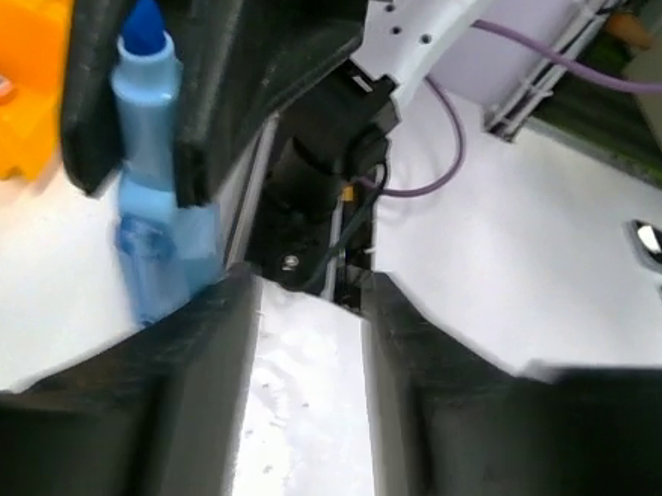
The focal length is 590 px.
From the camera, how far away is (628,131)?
3.279 metres

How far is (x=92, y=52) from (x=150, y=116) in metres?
0.012

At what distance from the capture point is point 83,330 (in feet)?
1.263

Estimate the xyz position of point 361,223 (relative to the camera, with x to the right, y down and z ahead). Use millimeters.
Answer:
(29, -24, 568)

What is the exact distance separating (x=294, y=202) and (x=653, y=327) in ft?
1.441

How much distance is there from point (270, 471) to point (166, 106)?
0.341 metres

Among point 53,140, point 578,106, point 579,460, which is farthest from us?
point 578,106

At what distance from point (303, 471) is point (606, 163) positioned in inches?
27.09

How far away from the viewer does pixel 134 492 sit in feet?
0.220

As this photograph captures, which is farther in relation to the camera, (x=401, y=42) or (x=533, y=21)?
(x=533, y=21)

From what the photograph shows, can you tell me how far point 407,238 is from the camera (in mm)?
583

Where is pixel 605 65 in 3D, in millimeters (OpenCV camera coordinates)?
(1744, -1160, 3685)

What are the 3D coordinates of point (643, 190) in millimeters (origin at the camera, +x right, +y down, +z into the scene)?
(455, -84, 856)

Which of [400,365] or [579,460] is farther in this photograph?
[400,365]

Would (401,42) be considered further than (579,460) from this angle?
Yes

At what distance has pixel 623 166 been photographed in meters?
0.880

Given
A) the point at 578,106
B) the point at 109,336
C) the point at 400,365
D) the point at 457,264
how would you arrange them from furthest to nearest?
1. the point at 578,106
2. the point at 457,264
3. the point at 109,336
4. the point at 400,365

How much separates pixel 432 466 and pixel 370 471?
1.260 ft

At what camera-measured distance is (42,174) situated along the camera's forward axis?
0.443m

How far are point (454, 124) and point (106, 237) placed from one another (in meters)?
0.468

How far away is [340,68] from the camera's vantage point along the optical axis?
421mm

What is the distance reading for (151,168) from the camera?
9.0 centimetres

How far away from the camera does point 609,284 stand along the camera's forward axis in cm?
67.5
